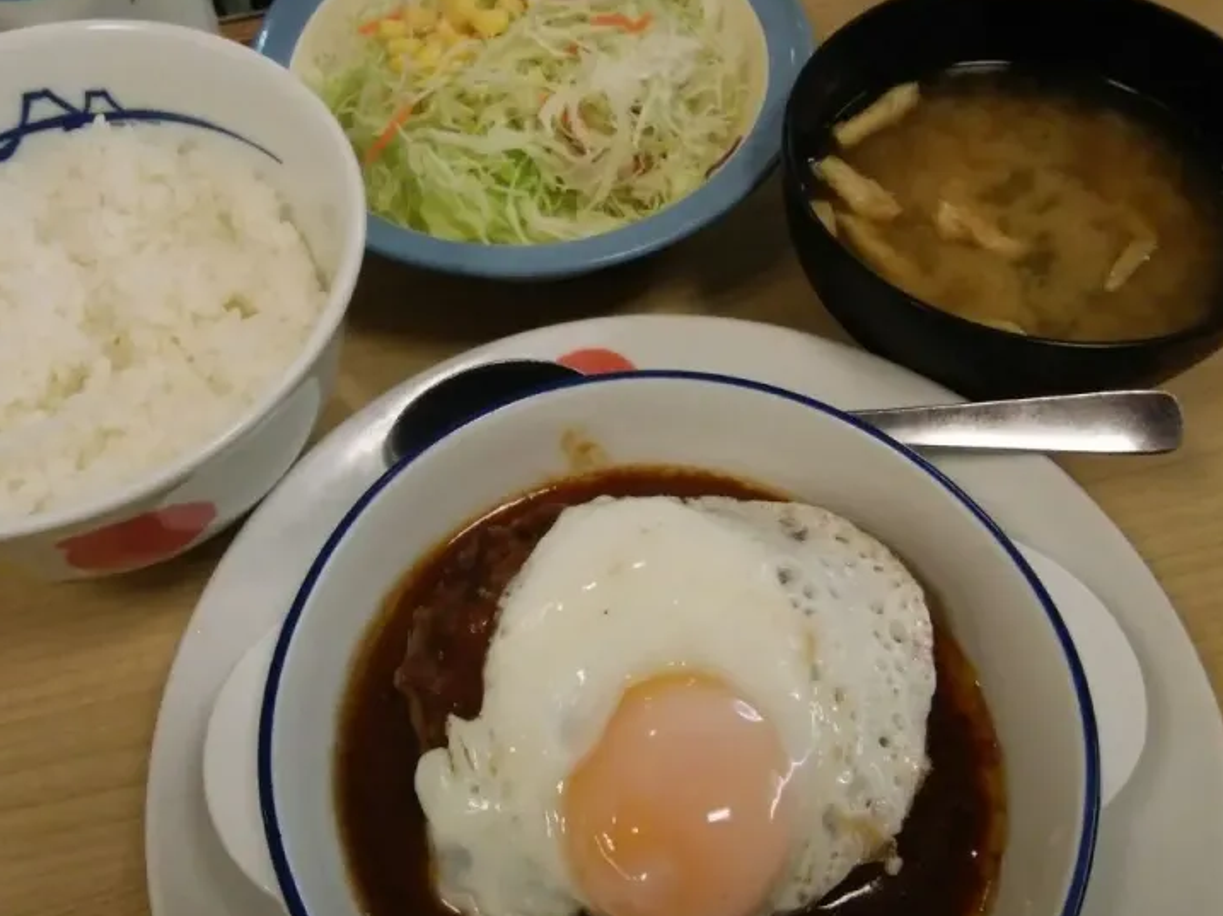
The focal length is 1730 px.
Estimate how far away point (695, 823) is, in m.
0.329
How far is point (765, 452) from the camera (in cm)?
35.8
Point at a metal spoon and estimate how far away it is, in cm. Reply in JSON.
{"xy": [911, 429], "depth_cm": 36.9}
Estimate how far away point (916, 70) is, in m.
0.435
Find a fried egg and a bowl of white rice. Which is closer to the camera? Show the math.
Fried egg: at (681, 727), depth ≈ 33.2 cm
Bowl of white rice: at (36, 299), depth ≈ 40.1 cm
Compare the depths: 33.2 < 40.1
Answer: fried egg
